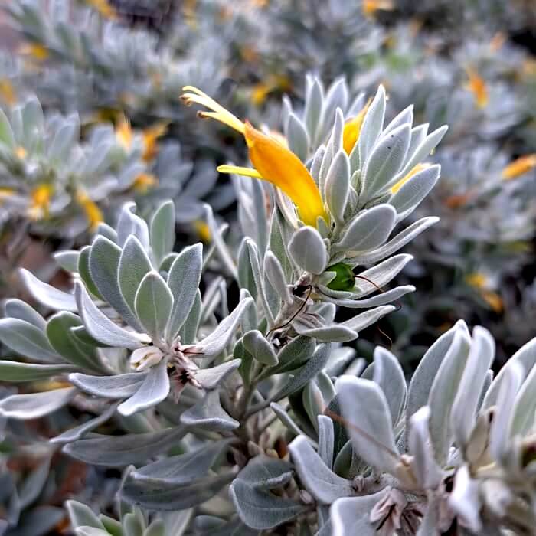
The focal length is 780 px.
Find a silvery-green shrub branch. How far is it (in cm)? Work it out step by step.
Pixel: (330, 207)
Opposite edges: (305, 333), (344, 83)
Span in pixels = sqrt((344 - 305)**2 + (333 - 83)**2) = 253 px
Real span ~ 4.2 cm
Distance = focal length * real span / span in pixels = 780 * 4.2 / 253 = 12.9 cm
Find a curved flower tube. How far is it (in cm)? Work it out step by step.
Pixel: (266, 159)
Opposite edges: (185, 86), (326, 216)
Span in pixels = sqrt((326 - 185)**2 + (216 - 86)**2) = 192 px
Real span ~ 3.1 cm
Distance = focal length * real span / span in pixels = 780 * 3.1 / 192 = 12.6 cm
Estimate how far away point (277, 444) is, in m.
0.16
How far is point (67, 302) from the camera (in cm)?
14.5
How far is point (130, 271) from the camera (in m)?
0.13
